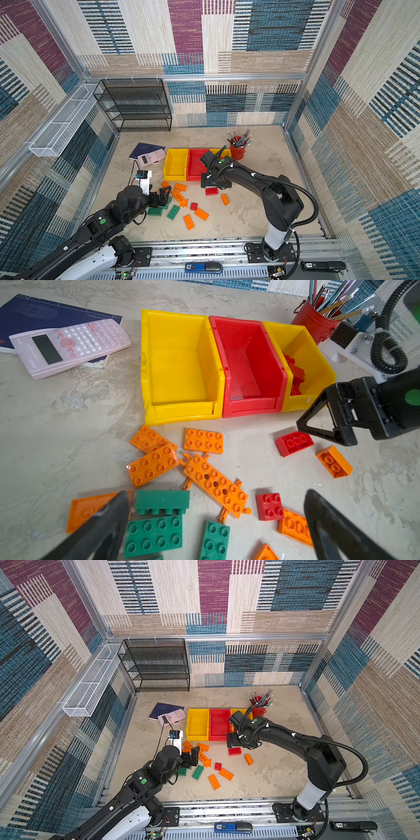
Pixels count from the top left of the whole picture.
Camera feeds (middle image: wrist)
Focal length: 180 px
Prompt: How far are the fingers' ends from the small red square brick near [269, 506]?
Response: 206mm

